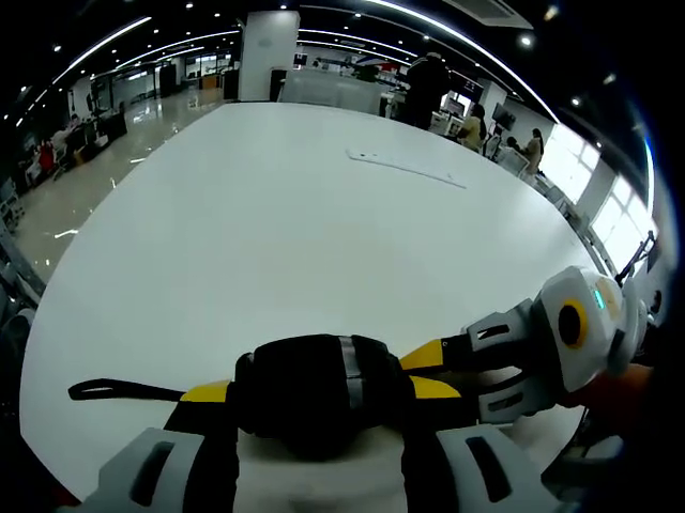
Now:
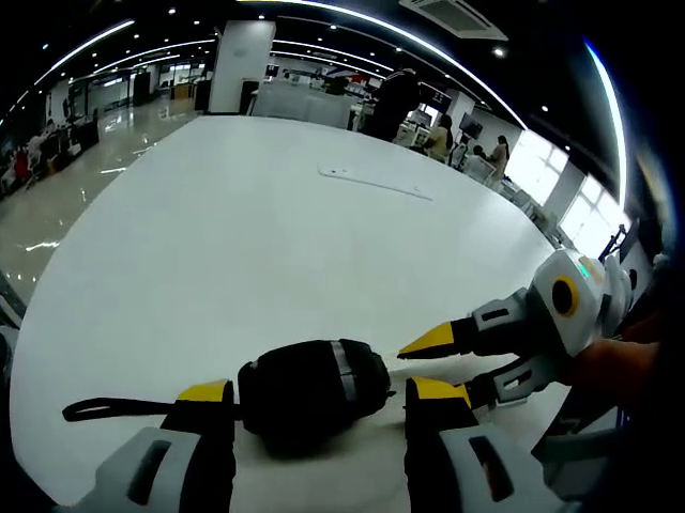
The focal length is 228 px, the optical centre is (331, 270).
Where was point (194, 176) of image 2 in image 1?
[217, 162]
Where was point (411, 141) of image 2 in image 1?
[445, 130]
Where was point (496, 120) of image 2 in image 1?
[529, 112]
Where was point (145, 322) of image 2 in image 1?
[157, 307]
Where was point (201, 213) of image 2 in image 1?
[222, 198]
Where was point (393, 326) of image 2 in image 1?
[416, 322]
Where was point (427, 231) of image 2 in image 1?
[459, 222]
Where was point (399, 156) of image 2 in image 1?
[432, 143]
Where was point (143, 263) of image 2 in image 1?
[160, 248]
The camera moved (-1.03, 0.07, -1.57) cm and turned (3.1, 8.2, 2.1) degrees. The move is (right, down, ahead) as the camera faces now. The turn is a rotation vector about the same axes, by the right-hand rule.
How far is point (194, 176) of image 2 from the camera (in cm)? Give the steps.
Match in image 1: (217, 162)
Lens distortion: too large to triangulate
Depth by eye ≈ 32.6 cm
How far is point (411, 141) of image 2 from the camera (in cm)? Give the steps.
Match in image 1: (445, 130)
Lens distortion: too large to triangulate
Depth by eye ≈ 305.0 cm
